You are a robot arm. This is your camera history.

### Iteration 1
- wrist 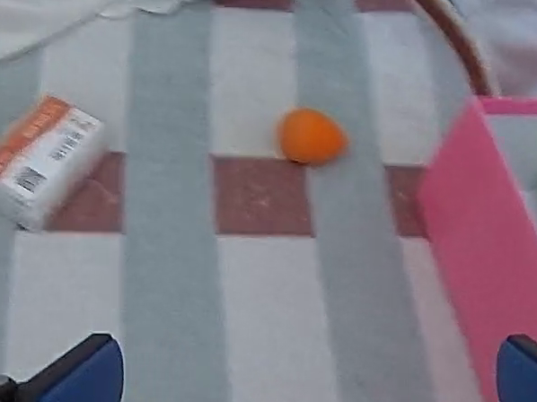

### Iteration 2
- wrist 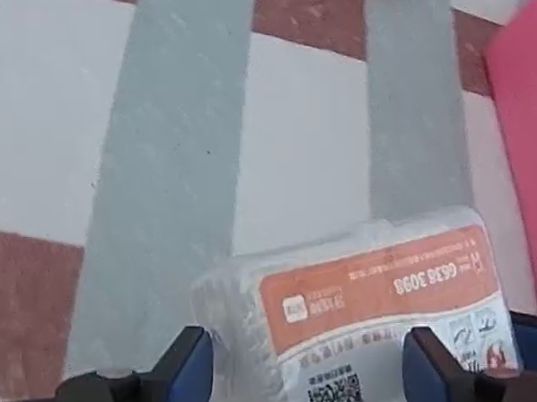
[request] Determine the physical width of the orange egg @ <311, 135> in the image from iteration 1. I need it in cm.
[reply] About 5.4 cm.
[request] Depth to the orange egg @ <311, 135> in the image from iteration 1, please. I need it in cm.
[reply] The orange egg @ <311, 135> in the image from iteration 1 sits about 47.8 cm away.
